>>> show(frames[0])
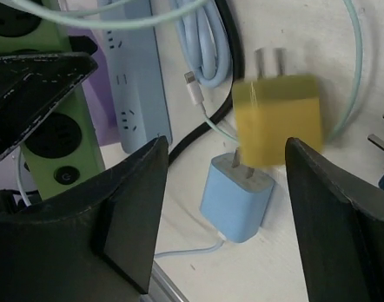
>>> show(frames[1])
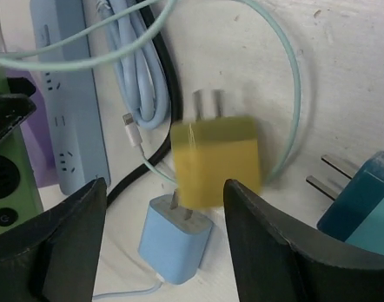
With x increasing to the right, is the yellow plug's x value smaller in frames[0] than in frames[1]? No
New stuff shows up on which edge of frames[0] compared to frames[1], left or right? Left
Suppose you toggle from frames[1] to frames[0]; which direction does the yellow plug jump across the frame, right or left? Right
